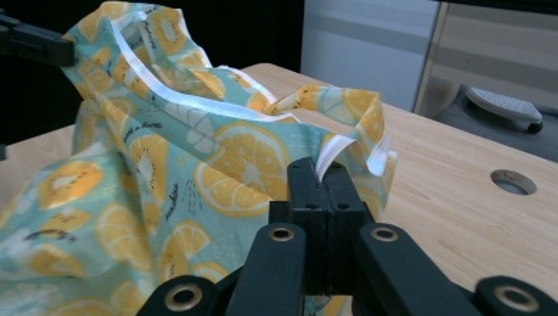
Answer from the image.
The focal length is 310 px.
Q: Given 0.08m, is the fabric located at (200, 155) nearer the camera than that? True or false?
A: false
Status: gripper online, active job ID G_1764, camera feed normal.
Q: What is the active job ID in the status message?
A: G_1764
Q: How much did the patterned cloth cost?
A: The photo can't show what the cloth cost, so I can't tell.
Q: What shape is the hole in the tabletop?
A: The hole in the tabletop is round.
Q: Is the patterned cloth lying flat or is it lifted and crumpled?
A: It is lifted up and crumpled, with loose folds.
